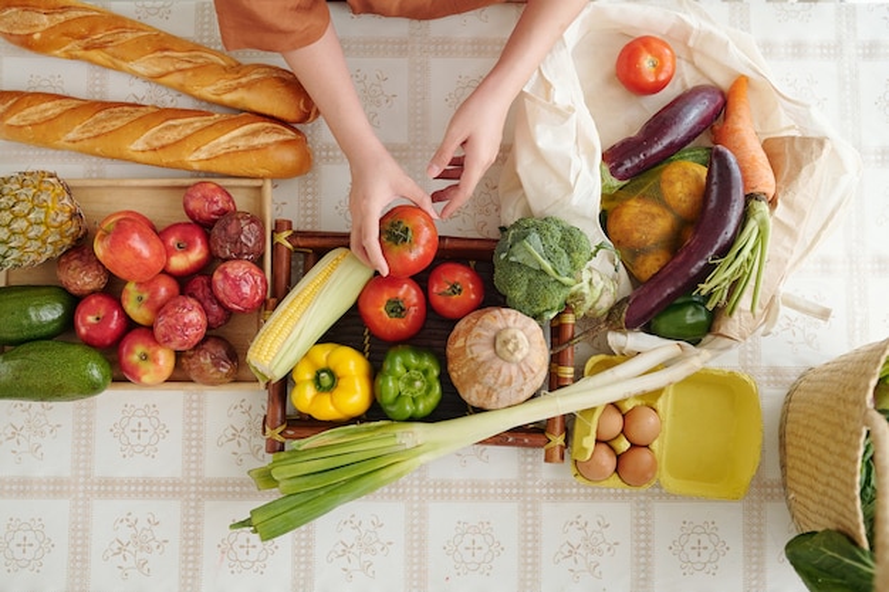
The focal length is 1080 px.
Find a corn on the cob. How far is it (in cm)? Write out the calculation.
Location: (307, 313)
Edge pixels: (254, 374), (357, 257)
Size in pixels = √((357 − 254)² + (374 − 257)²) = 156 px
Physical size ≈ 17.5 cm
Distance from the camera = focal length × physical size ÷ size in pixels = 1080 × 17.5 ÷ 156 = 121.2 cm
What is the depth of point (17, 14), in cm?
128.8
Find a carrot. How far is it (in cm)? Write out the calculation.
Location: (754, 210)
Edge pixels: (732, 313), (746, 77)
Size in pixels = √((746 − 732)² + (313 − 77)²) = 236 px
Physical size ≈ 26.9 cm
Distance from the camera = focal length × physical size ÷ size in pixels = 1080 × 26.9 ÷ 236 = 123.1 cm
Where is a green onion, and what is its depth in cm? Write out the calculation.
Location: (422, 442)
Edge pixels: (230, 527), (707, 352)
Size in pixels = √((707 − 230)² + (527 − 352)²) = 508 px
Physical size ≈ 55.7 cm
Distance from the camera = focal length × physical size ÷ size in pixels = 1080 × 55.7 ÷ 508 = 118.4 cm
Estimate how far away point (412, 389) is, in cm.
120.8
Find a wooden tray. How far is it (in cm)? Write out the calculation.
Location: (375, 348)
Edge pixels: (270, 300), (568, 382)
Size in pixels = √((568 − 270)² + (382 − 300)²) = 309 px
Physical size ≈ 35.9 cm
Distance from the camera = focal length × physical size ÷ size in pixels = 1080 × 35.9 ÷ 309 = 125.5 cm
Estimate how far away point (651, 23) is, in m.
1.300
